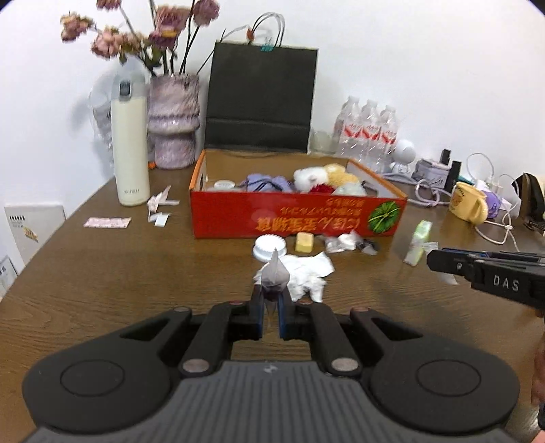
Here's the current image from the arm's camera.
flower vase visible:
true
point (296, 248) depth from viewpoint:
33.5 centimeters
pixel of the red cardboard box:
(296, 223)
the black paper bag depth value:
54.4 centimeters
far object point (156, 64) vs the cream thermos:
point (156, 64)
